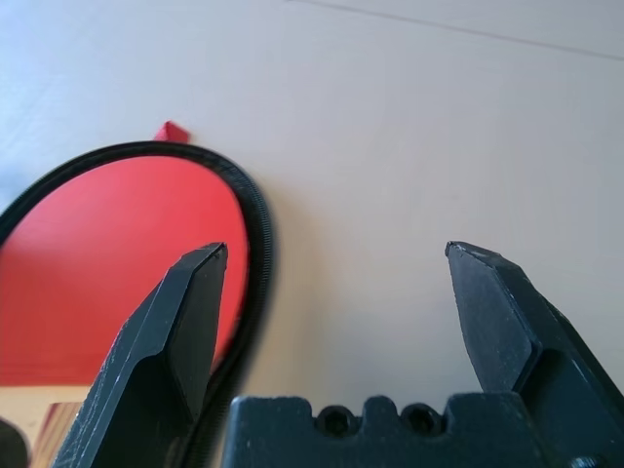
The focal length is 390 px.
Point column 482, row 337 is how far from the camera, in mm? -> 97 millimetres
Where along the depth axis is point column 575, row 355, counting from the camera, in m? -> 0.072 metres
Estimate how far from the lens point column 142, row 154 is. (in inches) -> 10.4 inches
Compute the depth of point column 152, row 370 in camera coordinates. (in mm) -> 79 millimetres
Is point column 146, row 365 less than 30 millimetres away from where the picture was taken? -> No
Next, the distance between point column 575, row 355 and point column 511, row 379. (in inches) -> 0.6 inches
